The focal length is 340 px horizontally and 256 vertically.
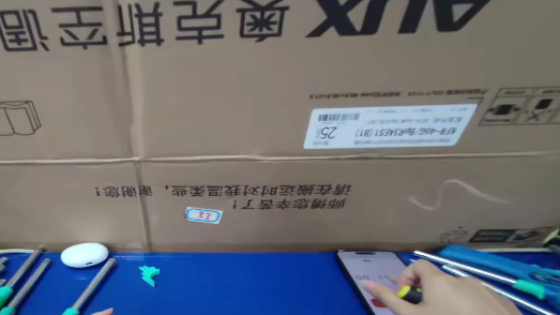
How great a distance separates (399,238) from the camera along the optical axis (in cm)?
48.9

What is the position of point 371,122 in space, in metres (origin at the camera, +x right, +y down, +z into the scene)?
(0.078, -0.035, 0.390)

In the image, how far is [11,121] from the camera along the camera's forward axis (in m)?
0.31

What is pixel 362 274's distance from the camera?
0.41m

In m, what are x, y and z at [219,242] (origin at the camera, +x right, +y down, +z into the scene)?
(-0.075, 0.142, 0.431)

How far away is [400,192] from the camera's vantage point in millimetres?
445

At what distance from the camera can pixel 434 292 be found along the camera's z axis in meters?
0.31

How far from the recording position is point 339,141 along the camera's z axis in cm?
39.3

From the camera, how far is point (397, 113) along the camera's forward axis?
15.39 inches

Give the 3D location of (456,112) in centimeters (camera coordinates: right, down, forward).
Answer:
(14.9, -4.3, 40.4)

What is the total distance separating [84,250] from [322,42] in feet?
1.24

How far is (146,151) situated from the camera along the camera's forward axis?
0.35 m

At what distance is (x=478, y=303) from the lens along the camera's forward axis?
293 millimetres
